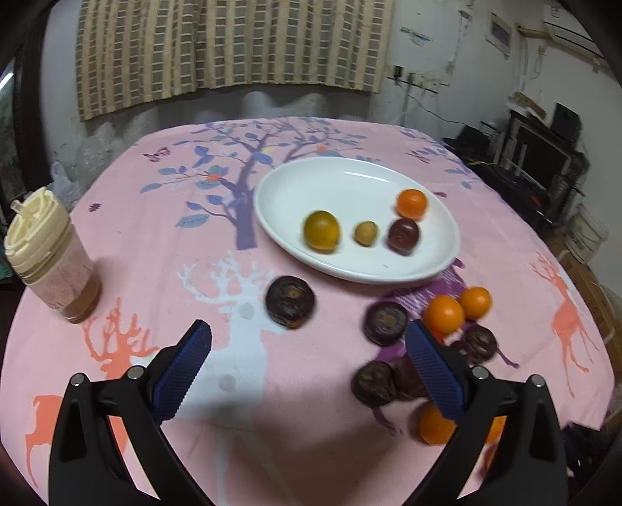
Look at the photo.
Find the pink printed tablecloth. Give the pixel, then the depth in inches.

(155, 234), 10 in

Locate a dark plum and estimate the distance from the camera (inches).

(403, 234), 9 in

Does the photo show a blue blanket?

No.

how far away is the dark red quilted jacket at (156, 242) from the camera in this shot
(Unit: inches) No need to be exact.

Not found.

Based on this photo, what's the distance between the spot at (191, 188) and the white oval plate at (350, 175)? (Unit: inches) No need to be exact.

10 in.

